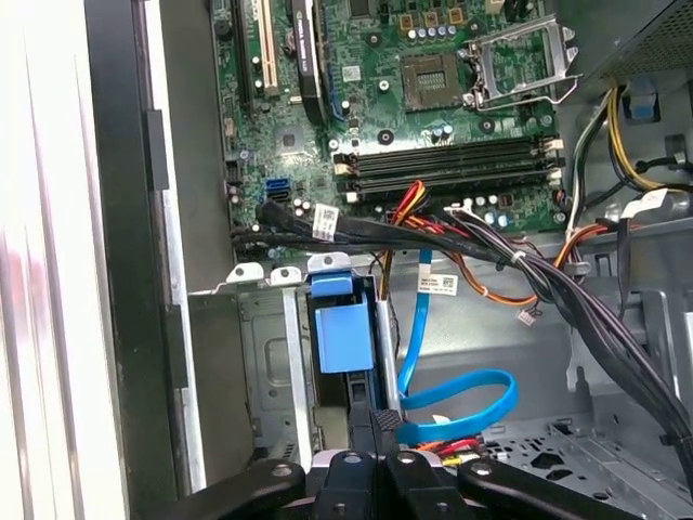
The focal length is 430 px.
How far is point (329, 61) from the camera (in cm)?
30.7
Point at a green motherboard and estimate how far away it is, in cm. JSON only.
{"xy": [395, 75], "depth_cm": 31.9}
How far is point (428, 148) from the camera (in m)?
0.308
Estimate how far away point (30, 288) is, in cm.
34.1
